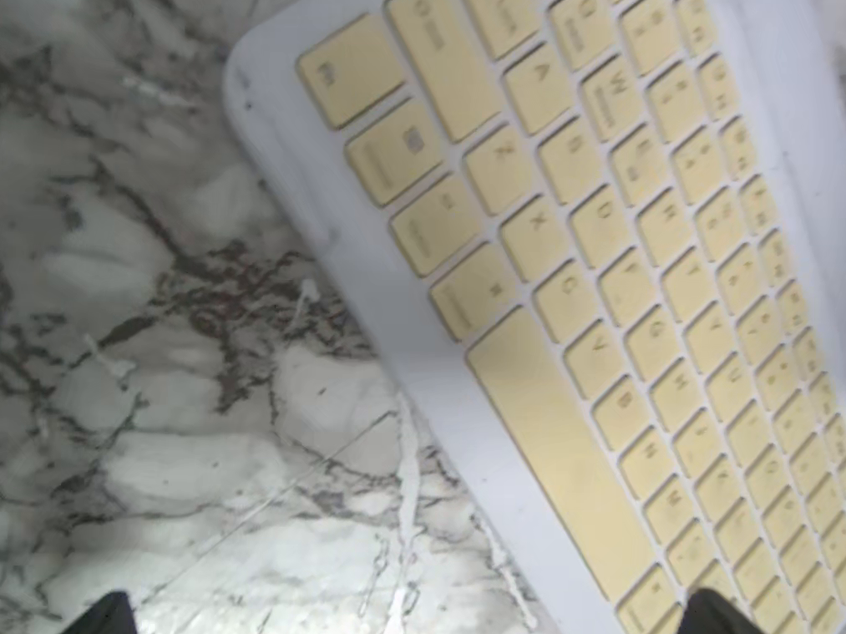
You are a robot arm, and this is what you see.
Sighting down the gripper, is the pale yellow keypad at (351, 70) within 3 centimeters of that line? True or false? False
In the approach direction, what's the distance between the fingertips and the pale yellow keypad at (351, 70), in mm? The pale yellow keypad at (351, 70): 57 millimeters.
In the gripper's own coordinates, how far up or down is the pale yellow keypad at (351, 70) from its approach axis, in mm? Move the gripper 76 millimeters up.
